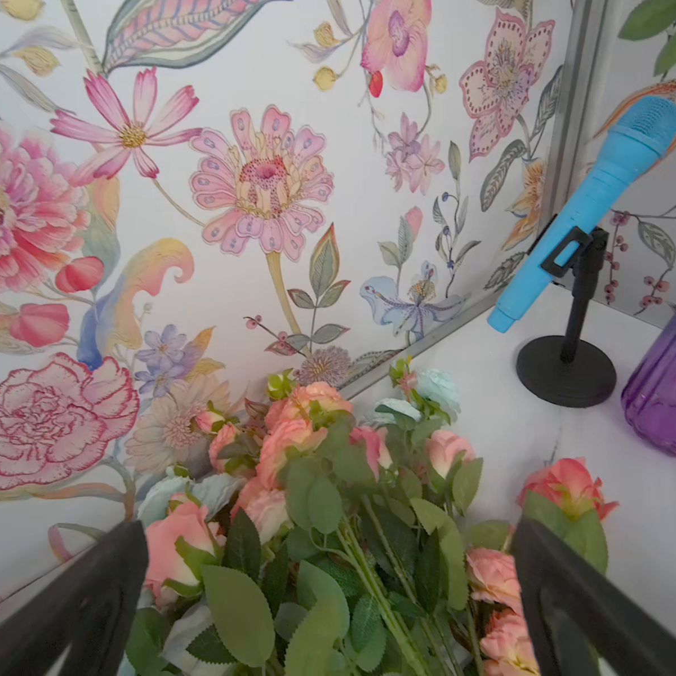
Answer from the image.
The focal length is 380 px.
The TCP must translate sideways to align with the green stem seen at (345, 533), by 1.2 centimetres right.
The vertical component of the toy blue microphone seen at (641, 134)'s offset from the gripper axis, in the wrist image, is 8.1 centimetres up.
In the left-right direction, the toy blue microphone seen at (641, 134) is displaced from the claw by 26.2 centimetres right.
Moving straight along its axis, the tool tip reaches the level of the toy blue microphone seen at (641, 134) after 29.0 centimetres.
